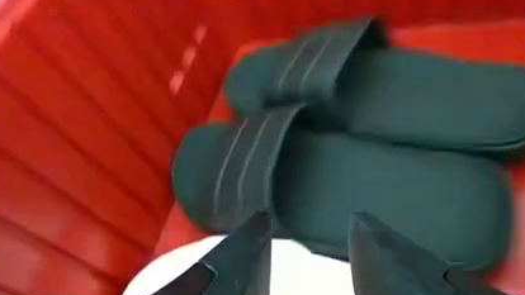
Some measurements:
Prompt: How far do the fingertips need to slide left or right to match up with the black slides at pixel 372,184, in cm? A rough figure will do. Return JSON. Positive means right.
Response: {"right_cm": 6}

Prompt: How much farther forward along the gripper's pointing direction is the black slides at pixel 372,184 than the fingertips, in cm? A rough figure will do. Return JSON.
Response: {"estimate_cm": 16}

